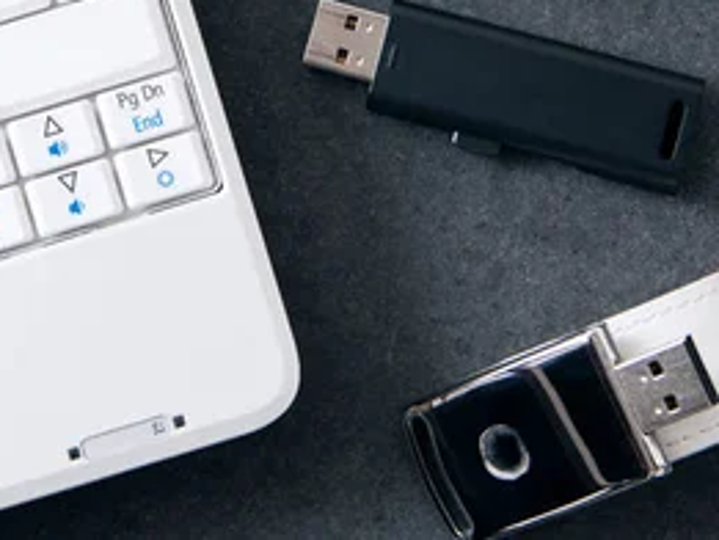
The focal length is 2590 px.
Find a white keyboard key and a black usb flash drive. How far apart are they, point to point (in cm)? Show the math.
White keyboard key: at (56, 56), depth ≈ 43.4 cm
Black usb flash drive: at (513, 89), depth ≈ 47.0 cm
Offset in the image plane ≈ 8.1 cm
Depth offset = 47.0 - 43.4 = 3.6 cm
Distance = sqrt(offset in the image plane^2 + depth offset^2) = sqrt(8.1^2 + 3.6^2) = 8.9 cm
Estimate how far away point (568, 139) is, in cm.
46.9
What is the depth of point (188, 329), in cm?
43.8
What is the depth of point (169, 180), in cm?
43.5
